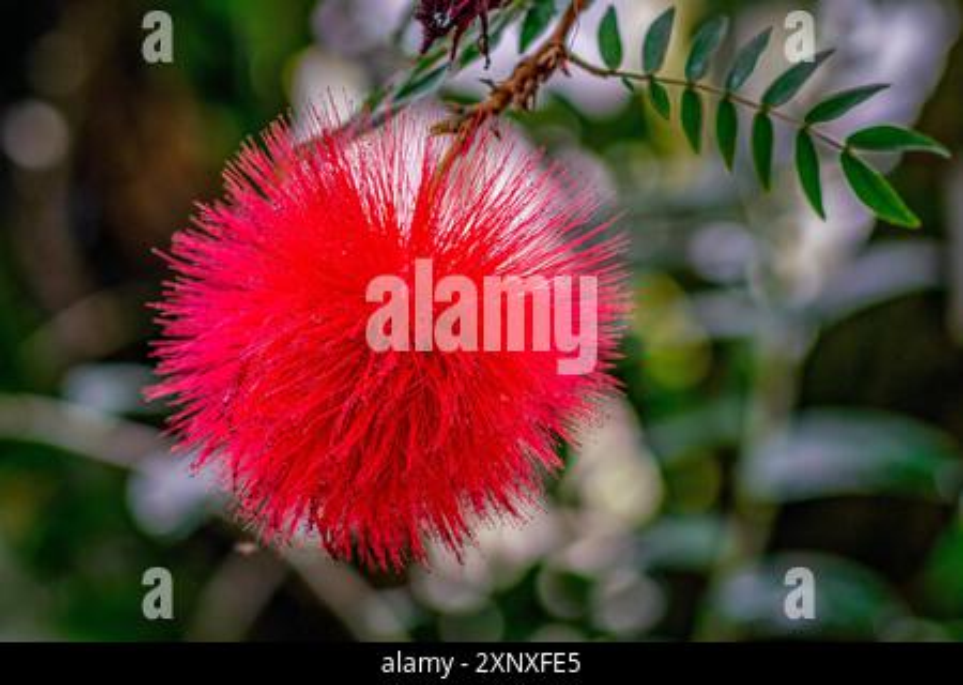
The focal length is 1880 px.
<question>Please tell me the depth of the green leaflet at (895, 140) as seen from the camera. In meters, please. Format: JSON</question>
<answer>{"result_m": 0.283}</answer>
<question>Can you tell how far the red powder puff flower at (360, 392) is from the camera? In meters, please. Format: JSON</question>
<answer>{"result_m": 0.269}</answer>
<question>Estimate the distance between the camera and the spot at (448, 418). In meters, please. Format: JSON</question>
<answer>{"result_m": 0.265}</answer>
